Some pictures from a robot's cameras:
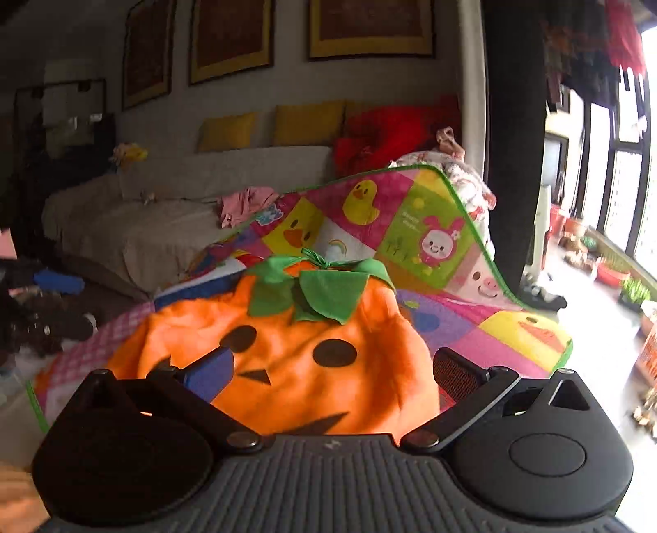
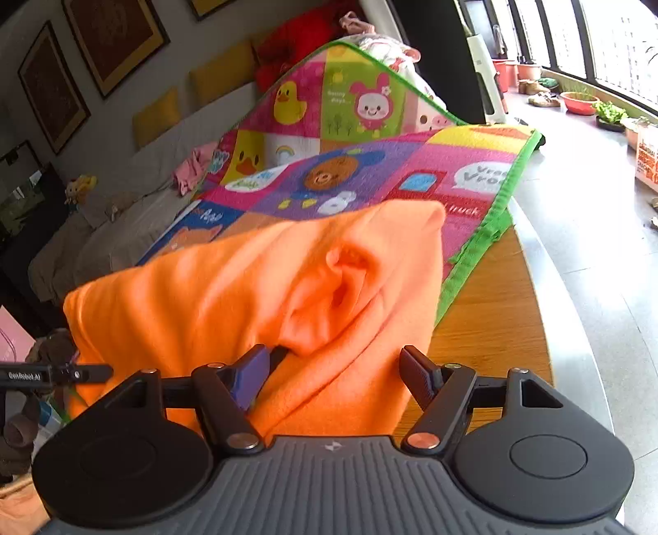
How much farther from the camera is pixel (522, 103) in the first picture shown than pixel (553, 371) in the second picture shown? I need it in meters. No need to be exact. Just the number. 0.7
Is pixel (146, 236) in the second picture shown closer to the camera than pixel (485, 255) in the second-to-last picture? No.
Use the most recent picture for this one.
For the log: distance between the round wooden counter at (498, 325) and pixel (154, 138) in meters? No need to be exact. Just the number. 2.0
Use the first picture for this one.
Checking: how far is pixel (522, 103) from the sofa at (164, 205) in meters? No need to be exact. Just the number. 1.8
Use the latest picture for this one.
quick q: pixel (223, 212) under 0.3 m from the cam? No.
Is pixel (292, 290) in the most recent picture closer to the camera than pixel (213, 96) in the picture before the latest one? Yes.
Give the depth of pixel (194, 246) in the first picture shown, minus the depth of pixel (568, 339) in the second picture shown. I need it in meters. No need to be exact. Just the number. 0.9
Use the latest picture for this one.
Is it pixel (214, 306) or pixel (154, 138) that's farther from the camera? pixel (154, 138)
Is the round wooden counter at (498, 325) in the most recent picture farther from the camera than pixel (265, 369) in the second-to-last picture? No.
